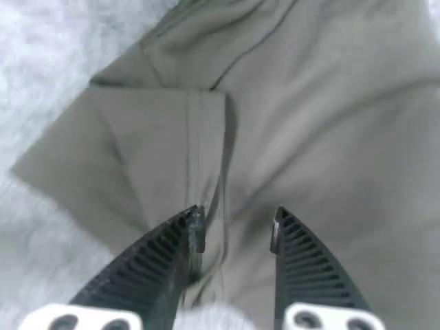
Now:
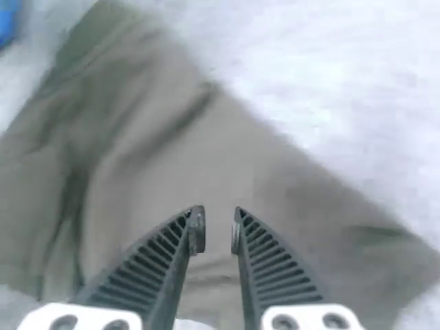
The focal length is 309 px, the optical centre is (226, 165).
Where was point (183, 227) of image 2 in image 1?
on the gripper
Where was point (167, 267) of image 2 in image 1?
on the gripper
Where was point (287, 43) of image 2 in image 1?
out of view
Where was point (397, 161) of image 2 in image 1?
out of view
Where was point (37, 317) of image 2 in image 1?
on the gripper
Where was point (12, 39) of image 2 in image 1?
out of view
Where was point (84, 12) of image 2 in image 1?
out of view
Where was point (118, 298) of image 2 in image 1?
on the gripper
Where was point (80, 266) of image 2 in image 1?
hidden
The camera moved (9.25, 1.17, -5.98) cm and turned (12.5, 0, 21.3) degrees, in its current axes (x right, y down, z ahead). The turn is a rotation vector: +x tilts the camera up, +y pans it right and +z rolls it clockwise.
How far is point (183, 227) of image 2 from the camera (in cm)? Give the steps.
Match in image 1: it moves with the camera, so can't triangulate
Depth by eye ≈ 12.4 cm
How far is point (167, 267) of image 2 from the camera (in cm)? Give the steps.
Match in image 1: it moves with the camera, so can't triangulate
Depth by eye ≈ 9.8 cm
